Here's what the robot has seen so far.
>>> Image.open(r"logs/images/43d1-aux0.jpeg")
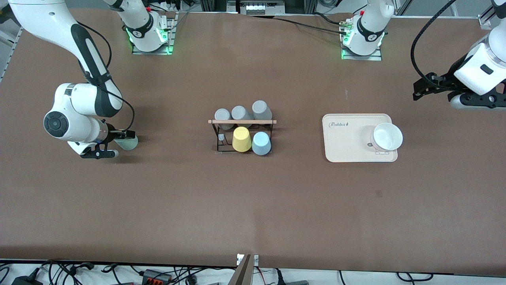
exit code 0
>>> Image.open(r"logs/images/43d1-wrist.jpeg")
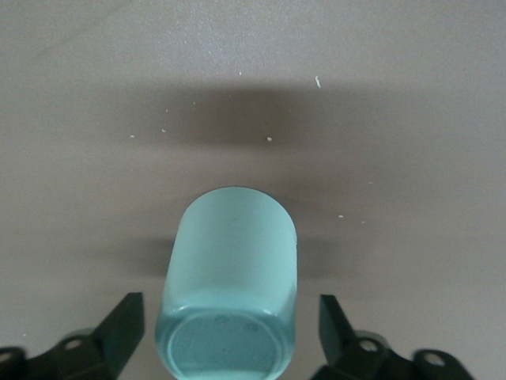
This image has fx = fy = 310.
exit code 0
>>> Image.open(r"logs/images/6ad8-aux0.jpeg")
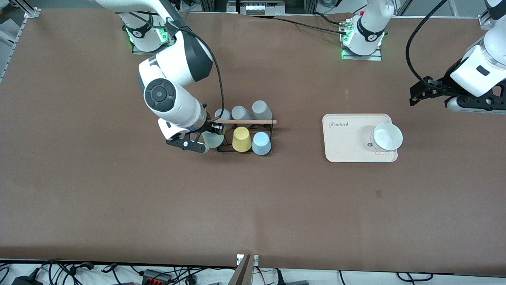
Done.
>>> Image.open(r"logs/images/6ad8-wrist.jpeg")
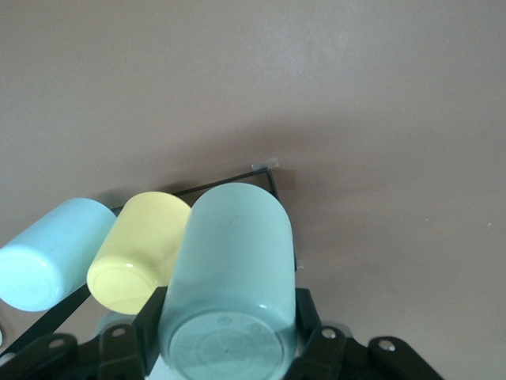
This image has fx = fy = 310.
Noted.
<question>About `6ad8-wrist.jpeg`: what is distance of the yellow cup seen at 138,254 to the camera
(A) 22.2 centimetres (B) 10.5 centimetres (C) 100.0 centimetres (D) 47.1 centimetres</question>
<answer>(A)</answer>
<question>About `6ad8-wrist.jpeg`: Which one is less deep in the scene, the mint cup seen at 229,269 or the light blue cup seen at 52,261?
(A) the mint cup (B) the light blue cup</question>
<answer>(A)</answer>
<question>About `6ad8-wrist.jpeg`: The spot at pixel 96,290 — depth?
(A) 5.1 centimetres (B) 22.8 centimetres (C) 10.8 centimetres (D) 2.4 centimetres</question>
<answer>(B)</answer>
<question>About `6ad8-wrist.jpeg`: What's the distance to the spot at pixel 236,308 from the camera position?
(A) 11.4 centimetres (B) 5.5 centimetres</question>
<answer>(A)</answer>
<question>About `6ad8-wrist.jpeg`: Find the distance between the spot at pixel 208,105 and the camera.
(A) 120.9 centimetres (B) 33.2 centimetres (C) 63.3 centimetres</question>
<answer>(B)</answer>
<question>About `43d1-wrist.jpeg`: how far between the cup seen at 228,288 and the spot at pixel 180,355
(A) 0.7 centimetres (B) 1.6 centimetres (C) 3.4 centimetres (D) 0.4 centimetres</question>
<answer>(C)</answer>
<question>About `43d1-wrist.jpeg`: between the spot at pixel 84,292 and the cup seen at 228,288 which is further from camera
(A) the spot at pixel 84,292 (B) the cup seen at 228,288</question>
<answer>(A)</answer>
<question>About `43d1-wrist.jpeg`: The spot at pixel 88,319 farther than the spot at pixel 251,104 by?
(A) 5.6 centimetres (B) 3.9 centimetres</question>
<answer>(A)</answer>
